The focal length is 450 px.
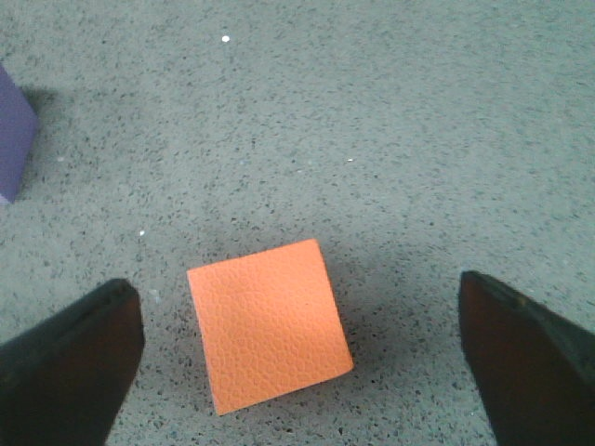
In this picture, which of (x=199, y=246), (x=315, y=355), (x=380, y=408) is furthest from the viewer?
(x=199, y=246)

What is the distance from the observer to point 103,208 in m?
0.268

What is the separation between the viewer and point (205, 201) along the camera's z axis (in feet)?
0.911

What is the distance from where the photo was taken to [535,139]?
0.324 metres

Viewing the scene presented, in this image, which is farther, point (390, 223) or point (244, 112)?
point (244, 112)

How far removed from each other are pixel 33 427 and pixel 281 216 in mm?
216

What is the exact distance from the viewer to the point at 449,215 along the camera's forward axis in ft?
0.955

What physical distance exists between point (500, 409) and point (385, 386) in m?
0.168

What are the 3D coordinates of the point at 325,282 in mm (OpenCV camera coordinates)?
(12, 35, 201)

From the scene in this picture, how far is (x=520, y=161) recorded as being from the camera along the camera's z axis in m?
0.315

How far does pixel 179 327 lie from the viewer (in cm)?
24.5

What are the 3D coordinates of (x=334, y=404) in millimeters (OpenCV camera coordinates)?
(19, 105, 237)

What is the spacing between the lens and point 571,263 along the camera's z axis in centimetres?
28.6

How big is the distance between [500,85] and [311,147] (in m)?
0.156

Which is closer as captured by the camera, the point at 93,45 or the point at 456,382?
the point at 456,382

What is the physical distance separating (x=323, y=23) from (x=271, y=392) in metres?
0.273

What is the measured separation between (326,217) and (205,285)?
108 mm

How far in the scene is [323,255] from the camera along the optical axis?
0.890ft

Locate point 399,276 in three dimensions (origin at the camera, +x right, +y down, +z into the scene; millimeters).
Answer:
(60, 44, 270)

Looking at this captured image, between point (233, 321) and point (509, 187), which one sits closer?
point (233, 321)

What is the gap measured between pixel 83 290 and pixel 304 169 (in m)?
0.146

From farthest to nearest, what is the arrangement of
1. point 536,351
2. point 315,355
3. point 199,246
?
point 199,246 → point 315,355 → point 536,351

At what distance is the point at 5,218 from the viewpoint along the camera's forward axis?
0.259m
